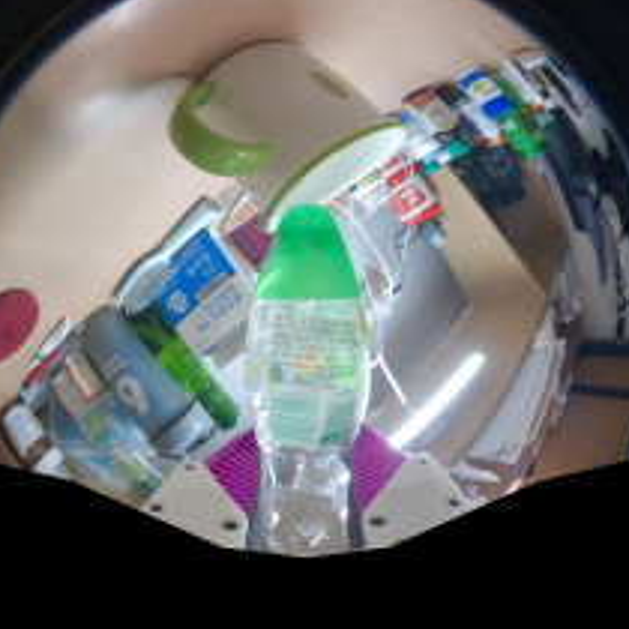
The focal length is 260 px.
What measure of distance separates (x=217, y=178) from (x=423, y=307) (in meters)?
0.667

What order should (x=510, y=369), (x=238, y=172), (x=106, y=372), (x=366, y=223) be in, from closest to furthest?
(x=238, y=172), (x=106, y=372), (x=510, y=369), (x=366, y=223)

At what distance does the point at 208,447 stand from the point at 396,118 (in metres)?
0.777

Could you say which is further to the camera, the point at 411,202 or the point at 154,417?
the point at 411,202

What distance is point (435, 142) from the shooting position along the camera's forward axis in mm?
288

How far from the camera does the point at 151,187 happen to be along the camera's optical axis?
154 mm

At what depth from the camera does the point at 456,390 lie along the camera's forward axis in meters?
0.357

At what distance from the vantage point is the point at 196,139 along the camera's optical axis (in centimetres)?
7.0

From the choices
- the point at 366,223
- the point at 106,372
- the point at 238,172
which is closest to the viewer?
the point at 238,172

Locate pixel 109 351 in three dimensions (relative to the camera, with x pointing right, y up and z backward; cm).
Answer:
(-24.4, -4.4, -23.9)

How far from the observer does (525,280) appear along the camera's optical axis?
0.410 metres

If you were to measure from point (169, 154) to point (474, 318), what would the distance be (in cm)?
64.8

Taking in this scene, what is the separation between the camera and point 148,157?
0.398 ft

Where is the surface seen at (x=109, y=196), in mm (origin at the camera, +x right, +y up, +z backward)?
(-138, 82, -121)

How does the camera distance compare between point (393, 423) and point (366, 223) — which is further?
point (366, 223)

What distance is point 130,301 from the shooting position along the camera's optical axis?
256mm

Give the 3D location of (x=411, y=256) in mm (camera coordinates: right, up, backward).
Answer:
(285, 171, -718)

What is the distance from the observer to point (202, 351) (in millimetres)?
326

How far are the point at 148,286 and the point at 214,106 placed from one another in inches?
9.72

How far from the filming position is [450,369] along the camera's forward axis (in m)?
0.462

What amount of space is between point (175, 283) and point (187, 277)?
0.021m

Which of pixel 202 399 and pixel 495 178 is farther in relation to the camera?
pixel 495 178

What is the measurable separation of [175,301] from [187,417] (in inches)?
6.05
